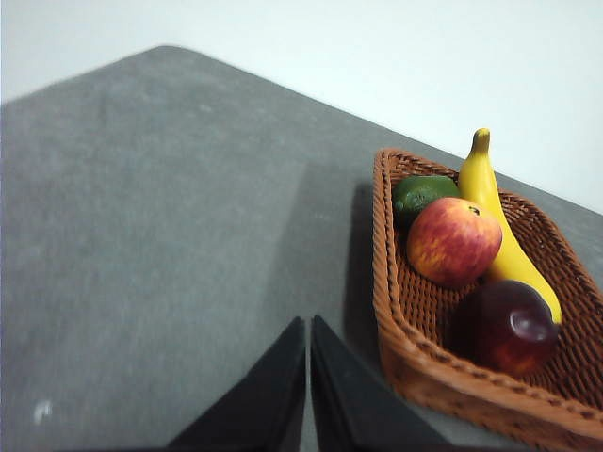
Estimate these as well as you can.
Which is farther out, the brown woven basket @ (452, 386) or the worktop @ (161, 236)?

It's the worktop.

Looking at this photo, would you say the plum @ (508, 328) is nearer to the camera than the green fruit @ (421, 193)? Return a boolean.

True

Based on this photo, what's the distance between the brown woven basket @ (452, 386) and the plum @ (508, 328), in cm?

7 centimetres or so.

Please compute the straight-line distance between the green fruit @ (421, 193) and the worktop @ (161, 236). Answer in cm.

I'd say 23 centimetres.

For this photo, is the point at (168, 106) or the point at (584, 237) closer to the camera?

I'd say the point at (168, 106).

camera to the point at (538, 238) distance pls
Answer in cm.

Maybe 43 centimetres.

